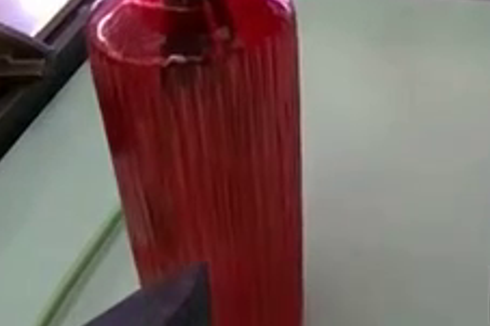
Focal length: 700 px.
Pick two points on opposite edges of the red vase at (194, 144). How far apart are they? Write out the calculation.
Actual span ≈ 4.7 cm
Edges: (111, 147), (298, 142)
Apparent span = √((298 - 111)² + (147 - 142)²) = 187 px
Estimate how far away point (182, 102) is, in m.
0.161
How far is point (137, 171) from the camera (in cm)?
17.7
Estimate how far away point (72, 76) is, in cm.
34.5
